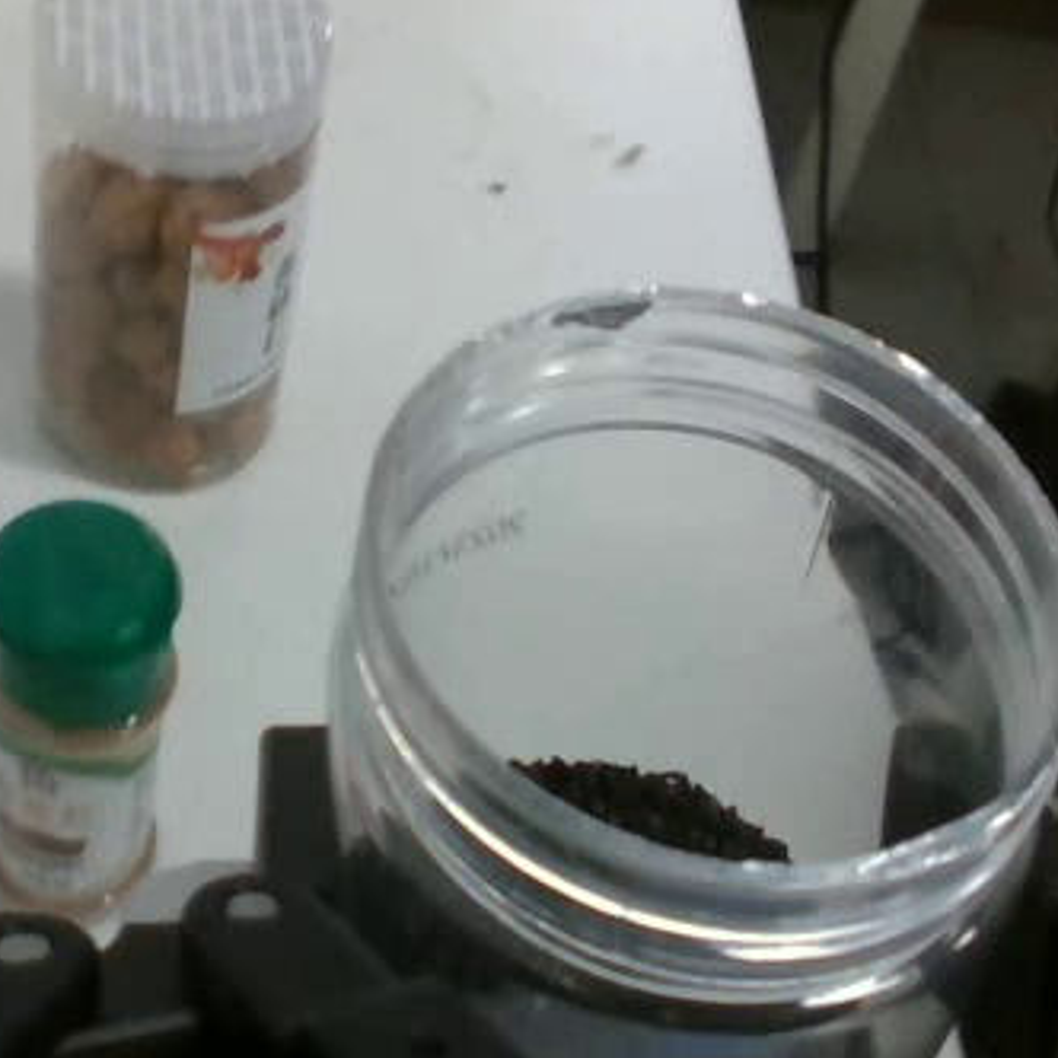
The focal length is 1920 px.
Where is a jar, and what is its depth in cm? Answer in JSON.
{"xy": [176, 43], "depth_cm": 40.6}
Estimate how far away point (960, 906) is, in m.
0.153
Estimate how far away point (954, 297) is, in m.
1.386
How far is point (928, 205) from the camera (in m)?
1.441
